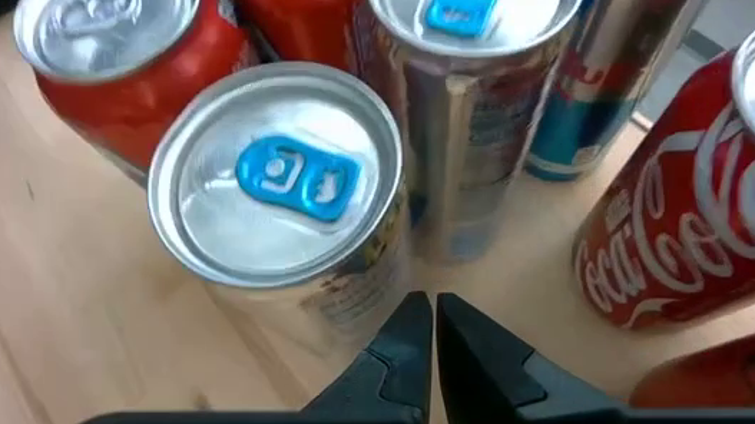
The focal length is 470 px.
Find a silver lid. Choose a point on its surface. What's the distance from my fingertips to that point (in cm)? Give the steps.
Where the fingertips would meet: pixel (442, 315), depth ≈ 10.9 cm
Silver lid: pixel (95, 27), depth ≈ 13.0 cm
Ahead = object depth - fingertip depth = 13.0 - 10.9 = 2.1 cm
Right of the fingertips ≈ -9.6 cm
Down from the fingertips ≈ -7.7 cm
Distance = √(ahead² + right² + down²) = √(2.1² + (-9.6)² + (-7.7)²) = 12.5 cm
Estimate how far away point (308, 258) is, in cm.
8.7
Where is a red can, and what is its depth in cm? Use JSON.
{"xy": [128, 45], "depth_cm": 12.7}
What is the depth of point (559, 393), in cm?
6.2
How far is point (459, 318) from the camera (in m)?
0.09
